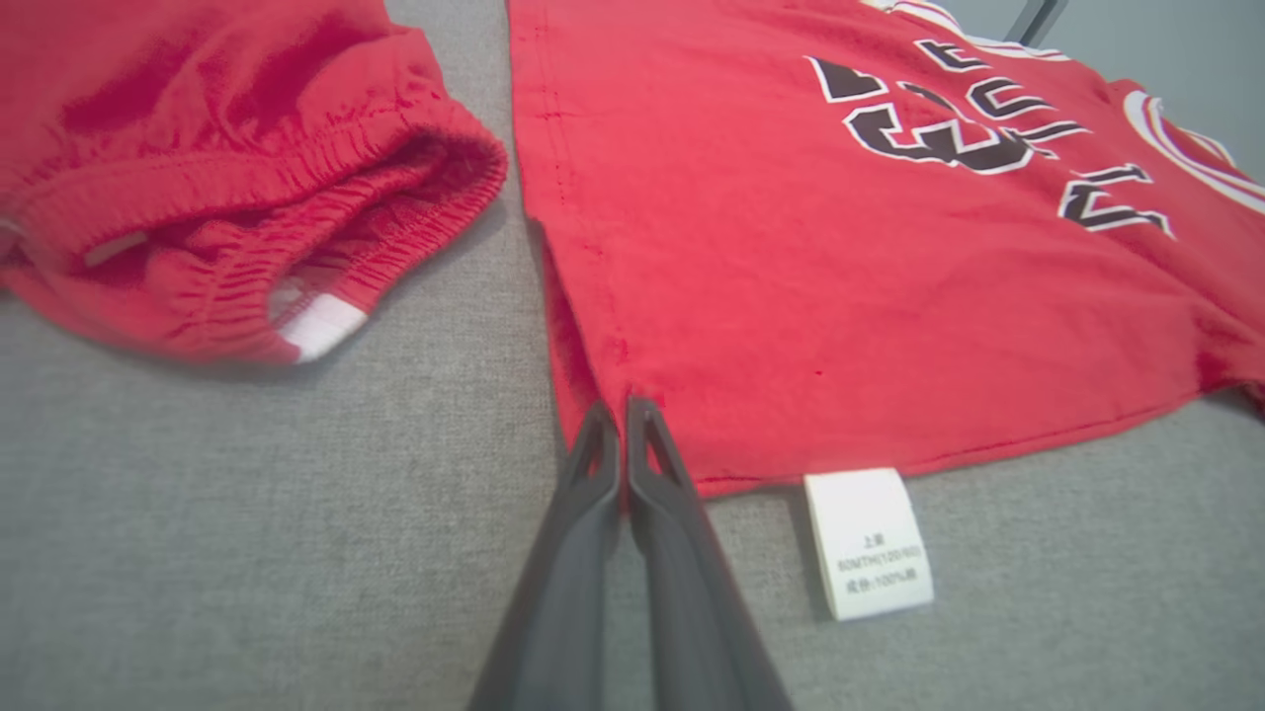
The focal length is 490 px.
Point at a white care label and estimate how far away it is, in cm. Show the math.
Position in the image: (870, 541)
Edges: (856, 471), (883, 613)
Span in the image = sqrt((883 - 856)^2 + (613 - 471)^2) = 145 px
Real span ≈ 3.2 cm
Depth = focal length * real span / span in the image = 490 * 3.2 / 145 = 10.8 cm
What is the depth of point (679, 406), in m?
0.123
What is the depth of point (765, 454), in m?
0.123
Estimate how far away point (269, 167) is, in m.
0.125
